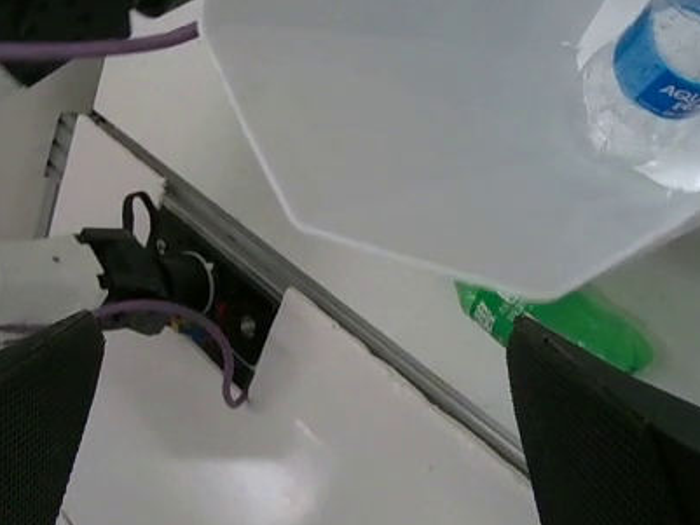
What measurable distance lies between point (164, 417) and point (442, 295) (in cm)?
38.1

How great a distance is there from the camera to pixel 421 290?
0.530 m

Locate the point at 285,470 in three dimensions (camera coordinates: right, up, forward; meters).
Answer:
(-0.060, -0.191, 0.631)

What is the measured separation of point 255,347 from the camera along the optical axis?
0.642 m

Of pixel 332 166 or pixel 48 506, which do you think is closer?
pixel 48 506

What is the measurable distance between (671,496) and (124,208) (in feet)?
2.367

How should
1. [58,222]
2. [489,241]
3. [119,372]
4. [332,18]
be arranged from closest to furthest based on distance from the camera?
[489,241]
[332,18]
[119,372]
[58,222]

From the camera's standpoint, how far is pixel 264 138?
22.8cm

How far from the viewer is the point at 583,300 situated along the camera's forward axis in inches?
16.62

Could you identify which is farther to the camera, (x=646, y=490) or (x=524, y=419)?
(x=524, y=419)

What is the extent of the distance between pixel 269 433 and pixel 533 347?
540 millimetres

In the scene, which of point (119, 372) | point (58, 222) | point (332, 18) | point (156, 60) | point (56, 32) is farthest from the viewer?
point (58, 222)

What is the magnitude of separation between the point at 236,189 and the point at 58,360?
0.540m

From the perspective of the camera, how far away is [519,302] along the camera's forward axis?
1.362 ft

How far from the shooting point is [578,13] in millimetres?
420

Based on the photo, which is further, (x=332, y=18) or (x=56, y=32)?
(x=56, y=32)

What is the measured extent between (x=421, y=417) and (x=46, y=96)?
1.985ft

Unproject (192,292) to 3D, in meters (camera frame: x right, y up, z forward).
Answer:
(-0.149, -0.028, 0.646)

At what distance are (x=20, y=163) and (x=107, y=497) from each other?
430 mm

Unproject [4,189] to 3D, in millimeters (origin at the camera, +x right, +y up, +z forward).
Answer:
(-436, 92, 845)

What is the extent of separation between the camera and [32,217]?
2.933 ft

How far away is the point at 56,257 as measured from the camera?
537 mm

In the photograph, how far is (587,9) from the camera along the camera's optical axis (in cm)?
42.4
